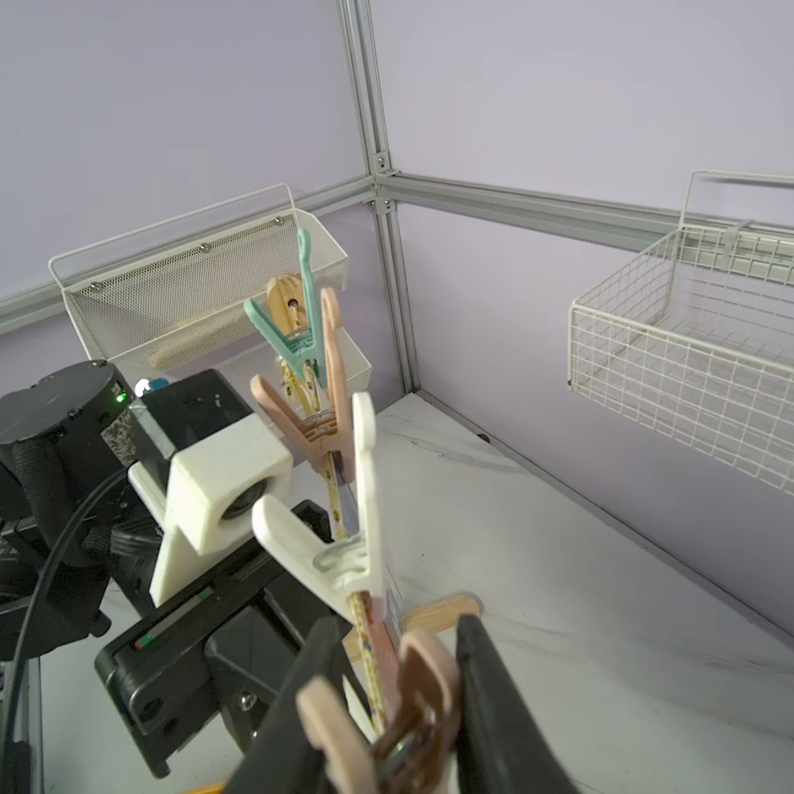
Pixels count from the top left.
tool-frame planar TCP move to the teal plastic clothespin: Left by 39 millimeters; up by 20 millimeters
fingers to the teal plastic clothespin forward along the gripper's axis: 108 millimeters
